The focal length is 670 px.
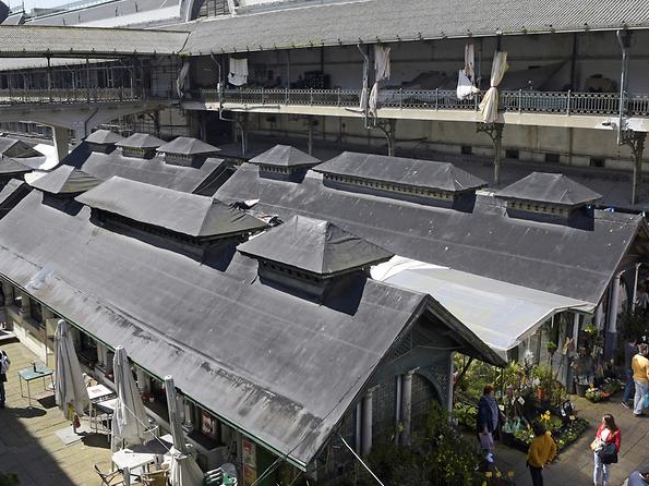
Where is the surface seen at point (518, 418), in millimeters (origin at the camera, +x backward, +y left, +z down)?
(-12651, -3620, 3278)

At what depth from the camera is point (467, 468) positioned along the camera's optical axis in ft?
33.7

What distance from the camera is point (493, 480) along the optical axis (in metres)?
10.9

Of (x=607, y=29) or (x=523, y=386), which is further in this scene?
(x=607, y=29)

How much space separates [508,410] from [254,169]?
47.0 feet

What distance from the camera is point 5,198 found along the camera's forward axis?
20.9 meters

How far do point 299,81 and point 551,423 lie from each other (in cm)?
2747

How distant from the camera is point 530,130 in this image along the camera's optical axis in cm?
2769

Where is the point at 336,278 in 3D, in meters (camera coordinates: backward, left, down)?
(-10.61, -0.19, 0.55)

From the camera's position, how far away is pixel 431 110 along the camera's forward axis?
87.9 feet

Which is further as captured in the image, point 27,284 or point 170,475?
point 27,284

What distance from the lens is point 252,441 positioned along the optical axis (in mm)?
9813

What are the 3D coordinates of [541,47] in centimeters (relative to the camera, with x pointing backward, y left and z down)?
(-2714, -883, -797)

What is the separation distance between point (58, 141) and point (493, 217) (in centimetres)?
2805

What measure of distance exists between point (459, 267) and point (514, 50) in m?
15.6

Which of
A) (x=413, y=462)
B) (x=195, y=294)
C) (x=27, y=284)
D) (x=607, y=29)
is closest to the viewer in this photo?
(x=413, y=462)

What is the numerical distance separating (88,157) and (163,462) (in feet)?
74.9

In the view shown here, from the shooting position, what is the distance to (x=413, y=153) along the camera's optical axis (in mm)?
31859

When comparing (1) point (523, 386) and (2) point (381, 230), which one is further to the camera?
(2) point (381, 230)

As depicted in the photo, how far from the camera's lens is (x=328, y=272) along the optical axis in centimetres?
1017

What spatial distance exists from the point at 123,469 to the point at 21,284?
680cm

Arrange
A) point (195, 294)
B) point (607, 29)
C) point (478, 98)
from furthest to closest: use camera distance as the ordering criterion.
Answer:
point (478, 98), point (607, 29), point (195, 294)

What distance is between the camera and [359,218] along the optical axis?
1911cm
